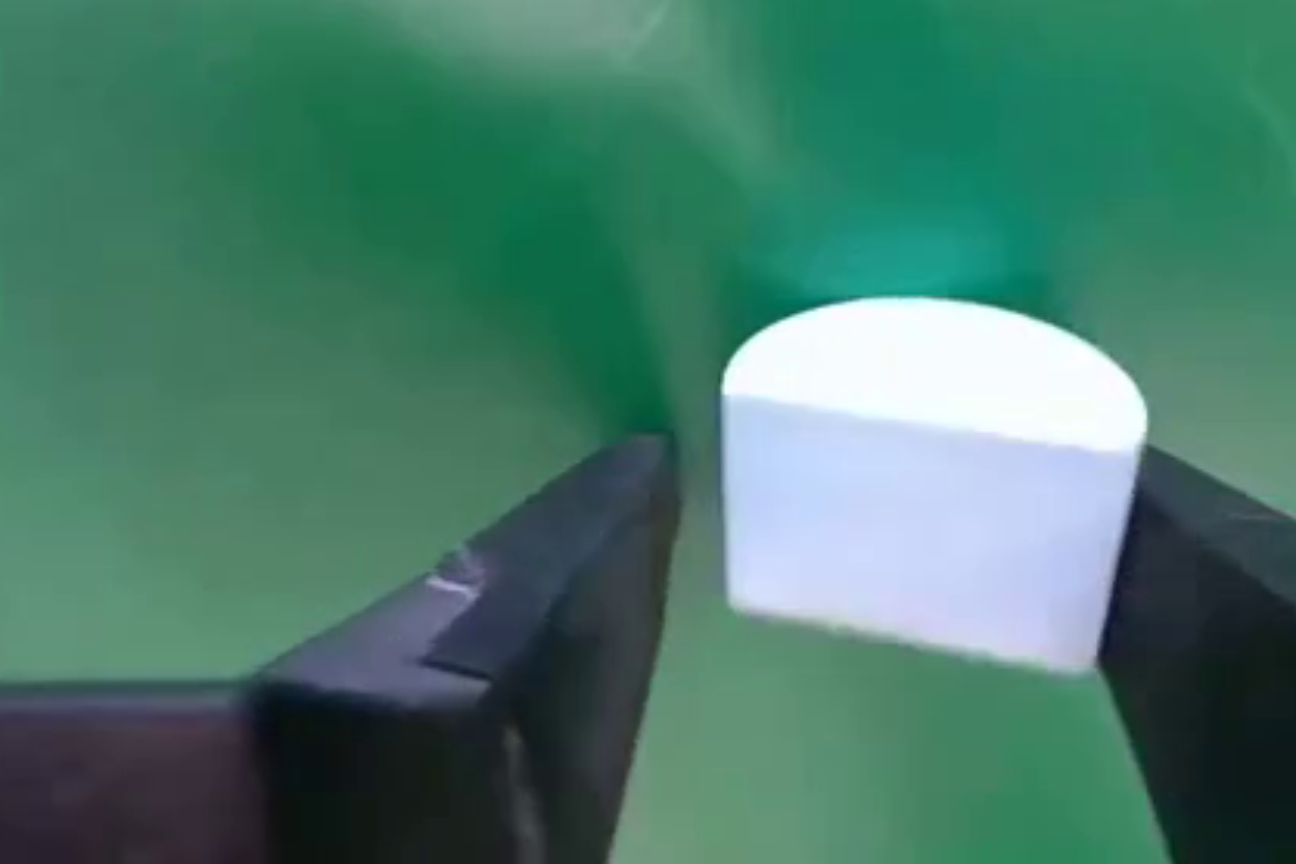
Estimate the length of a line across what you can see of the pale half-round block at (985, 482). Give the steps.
Real size ≈ 3.6 cm
Edge pixels: (722, 431), (1127, 511)
Size in pixels = sqrt((1127 - 722)^2 + (511 - 431)^2) = 413 px
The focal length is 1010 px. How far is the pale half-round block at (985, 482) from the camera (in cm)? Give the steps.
Depth = focal length * real size / size in pixels = 1010 * 3.6 / 413 = 8.8 cm
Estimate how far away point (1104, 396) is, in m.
0.088
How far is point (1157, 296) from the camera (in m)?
0.110
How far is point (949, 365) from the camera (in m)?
0.090
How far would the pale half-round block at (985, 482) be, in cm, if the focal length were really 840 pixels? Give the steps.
Depth = focal length * real size / size in pixels = 840 * 3.6 / 413 = 7.3 cm
